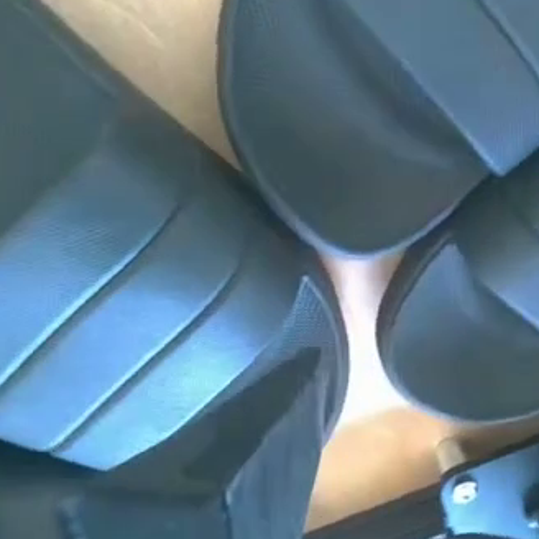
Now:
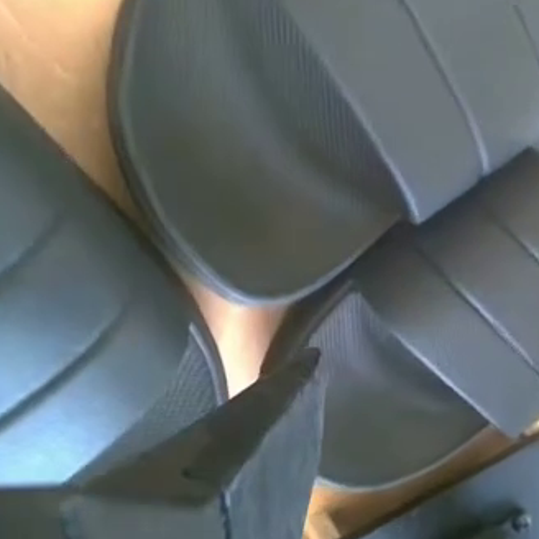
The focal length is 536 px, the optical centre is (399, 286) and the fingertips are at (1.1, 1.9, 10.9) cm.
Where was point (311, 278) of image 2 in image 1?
[408, 231]
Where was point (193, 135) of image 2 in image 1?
[296, 119]
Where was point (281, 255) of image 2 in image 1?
[378, 212]
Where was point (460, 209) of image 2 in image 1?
out of view
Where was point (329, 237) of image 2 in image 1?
[421, 195]
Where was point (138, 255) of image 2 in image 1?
[252, 224]
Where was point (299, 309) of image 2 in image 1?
[408, 259]
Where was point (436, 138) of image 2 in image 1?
[499, 97]
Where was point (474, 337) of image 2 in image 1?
out of view
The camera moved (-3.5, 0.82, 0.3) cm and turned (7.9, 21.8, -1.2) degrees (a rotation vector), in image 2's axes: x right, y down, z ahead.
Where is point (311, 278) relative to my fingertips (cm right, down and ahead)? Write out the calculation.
Same point in image 1: (408, 231)
Lens distortion: small
Without the rotation = (408, 231) rotated by (-7.9, -21.8, 1.2) degrees = (196, 303)
Parallax in x = 196 - 311 = -115 px
Pixels from centre = 196 - 399 = -203 px
Depth = (focal length * move right - pixels from centre * move ahead) / parallax = (536 * (-3.5) - (-203) * 0.3) / (-115) = (-1876 - (-60.9)) / (-115) = -1815.1 / (-115) = 15.8 cm
Right of the camera = (x - centre x) * depth / focal length = (311 - 399) * 15.8 / 536 = -2.6 cm
Down from the camera = (y - centre y) * depth / focal length = (278 - 286) * 15.8 / 536 = -0.2 cm
From the fingertips = (right, down, depth) - fingertips = (-2.6, -0.2, 15.8) - (1.1, 1.9, 10.9) = (-3.7, -2.1, 4.9) cm
Would closing now pinch that exact spot? no
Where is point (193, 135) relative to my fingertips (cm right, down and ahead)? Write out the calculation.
Same point in image 1: (296, 119)
Lens distortion: small
Without the rotation = (296, 119) rotated by (-7.9, -21.8, 1.2) degrees = (67, 173)
Parallax in x = 67 - 193 = -126 px
Pixels from centre = 67 - 399 = -332 px
Depth = (focal length * move right - pixels from centre * move ahead) / parallax = (536 * (-3.5) - (-332) * 0.3) / (-126) = (-1876 - (-99.6)) / (-126) = -1776.4 / (-126) = 14.1 cm
Right of the camera = (x - centre x) * depth / focal length = (193 - 399) * 14.1 / 536 = -5.4 cm
Down from the camera = (y - centre y) * depth / focal length = (135 - 286) * 14.1 / 536 = -4.0 cm
From the fingertips = (right, down, depth) - fingertips = (-5.4, -4.0, 14.1) - (1.1, 1.9, 10.9) = (-6.5, -5.9, 3.2) cm
Would closing now pinch that exact spot? no
